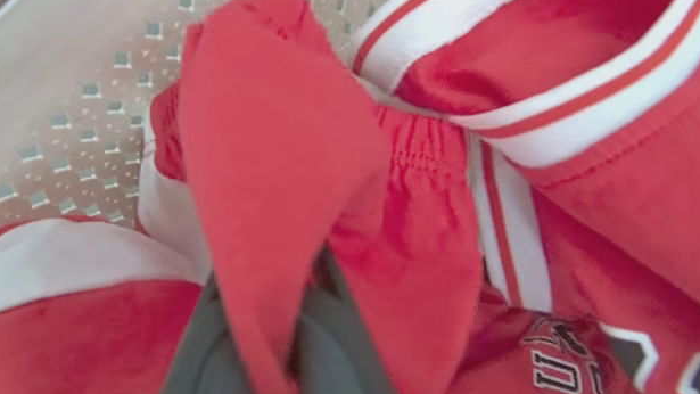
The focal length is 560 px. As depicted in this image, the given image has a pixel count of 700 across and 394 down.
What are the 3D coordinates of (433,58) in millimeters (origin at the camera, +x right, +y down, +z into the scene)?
(24, -40, 163)

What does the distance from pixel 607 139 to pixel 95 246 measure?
0.434 feet

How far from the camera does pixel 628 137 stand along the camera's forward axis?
136 millimetres

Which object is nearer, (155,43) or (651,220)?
(651,220)

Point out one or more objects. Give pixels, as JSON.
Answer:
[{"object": "pinched garment", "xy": [288, 128]}]

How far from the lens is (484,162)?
0.551 feet

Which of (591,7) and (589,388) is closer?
(591,7)

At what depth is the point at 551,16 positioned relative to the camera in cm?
16.4

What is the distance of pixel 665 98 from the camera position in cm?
13.7

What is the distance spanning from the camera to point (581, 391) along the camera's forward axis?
20.5cm

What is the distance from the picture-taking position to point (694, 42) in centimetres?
14.3

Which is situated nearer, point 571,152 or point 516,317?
point 571,152

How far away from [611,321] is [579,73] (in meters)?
0.062

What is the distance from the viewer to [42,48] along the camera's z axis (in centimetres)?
12.3

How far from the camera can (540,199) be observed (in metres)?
0.156

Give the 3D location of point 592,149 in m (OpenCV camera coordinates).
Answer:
(0.057, -0.011, 0.139)

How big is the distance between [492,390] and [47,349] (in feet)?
0.453
